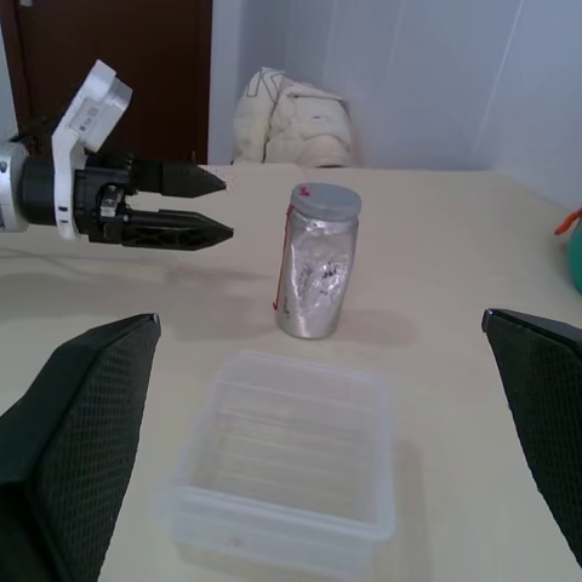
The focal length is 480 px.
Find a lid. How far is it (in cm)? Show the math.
Location: (320, 200)
Opposite edges: (291, 201), (360, 201)
Span in pixels = 360 - 291 = 69 px
Physical span: about 5.0 cm
Distance = focal length * physical span / span in pixels = 480 * 5.0 / 69 = 34.8 cm
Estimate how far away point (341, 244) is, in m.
0.343
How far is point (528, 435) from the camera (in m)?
0.085
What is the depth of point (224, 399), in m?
0.312
